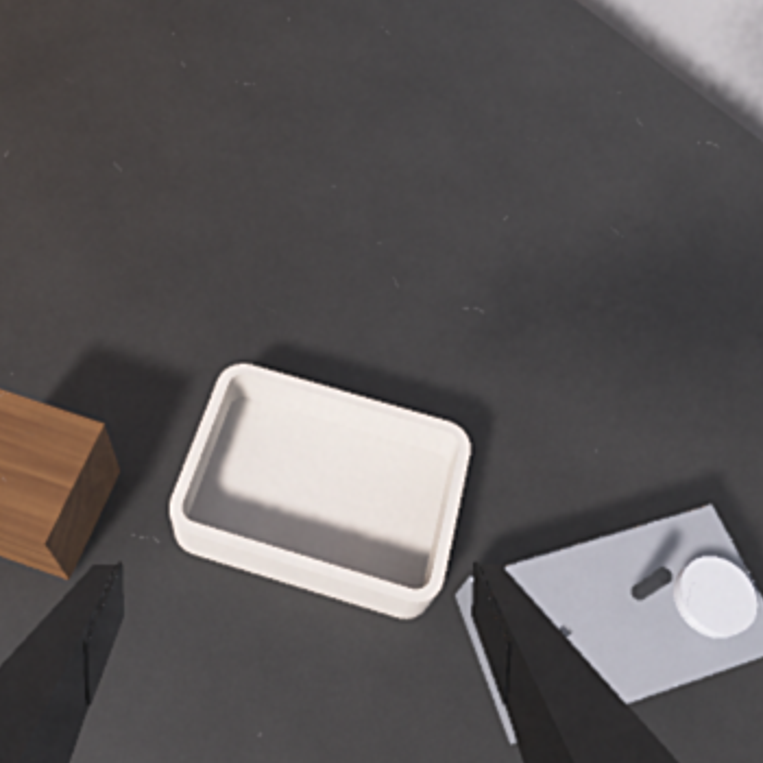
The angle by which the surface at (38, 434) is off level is 0 degrees.
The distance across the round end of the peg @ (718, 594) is 1.0 inches.
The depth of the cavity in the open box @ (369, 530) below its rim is 0.8 inches.
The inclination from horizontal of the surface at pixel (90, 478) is 89 degrees.
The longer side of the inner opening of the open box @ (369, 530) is 3.7 inches.
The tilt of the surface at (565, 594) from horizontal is 0 degrees.
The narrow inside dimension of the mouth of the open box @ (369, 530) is 2.5 inches.
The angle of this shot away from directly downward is 28 degrees.
